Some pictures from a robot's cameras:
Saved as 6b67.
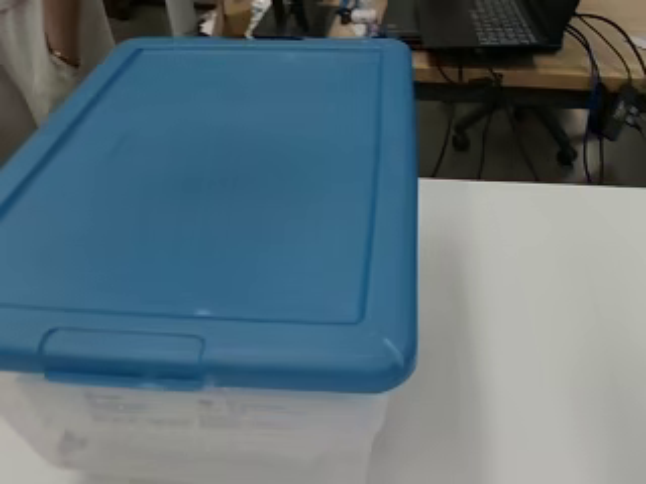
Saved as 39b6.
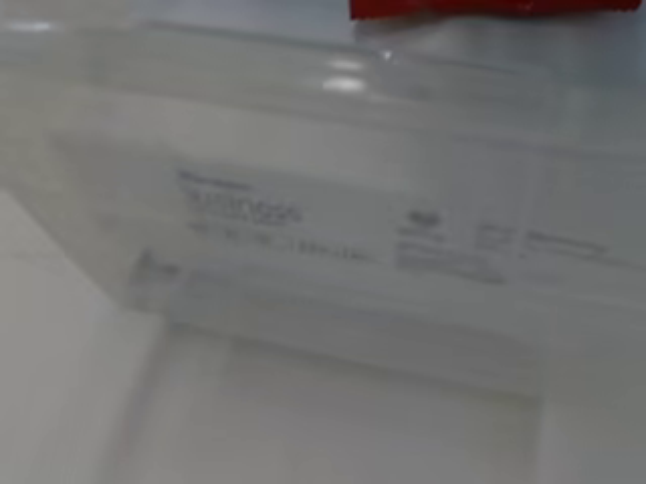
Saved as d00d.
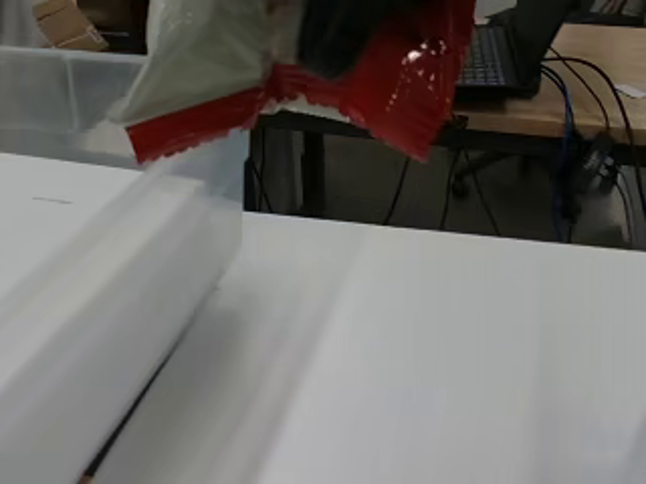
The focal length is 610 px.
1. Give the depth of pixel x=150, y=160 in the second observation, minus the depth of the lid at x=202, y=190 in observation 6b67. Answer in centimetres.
-16.9 centimeters
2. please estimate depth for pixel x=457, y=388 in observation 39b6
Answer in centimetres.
27.9 centimeters
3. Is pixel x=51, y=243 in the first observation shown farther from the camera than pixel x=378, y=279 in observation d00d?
no
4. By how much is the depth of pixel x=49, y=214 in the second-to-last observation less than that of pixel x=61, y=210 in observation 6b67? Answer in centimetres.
11.6 centimeters
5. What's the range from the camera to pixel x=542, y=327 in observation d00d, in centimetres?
49.7 centimeters
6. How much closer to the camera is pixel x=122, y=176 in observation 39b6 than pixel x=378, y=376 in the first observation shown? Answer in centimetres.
6.3 centimeters
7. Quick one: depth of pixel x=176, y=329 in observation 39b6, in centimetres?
30.6 centimeters
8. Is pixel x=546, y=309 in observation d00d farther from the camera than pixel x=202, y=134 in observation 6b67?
yes
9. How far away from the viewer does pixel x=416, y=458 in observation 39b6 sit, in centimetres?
26.4 centimeters
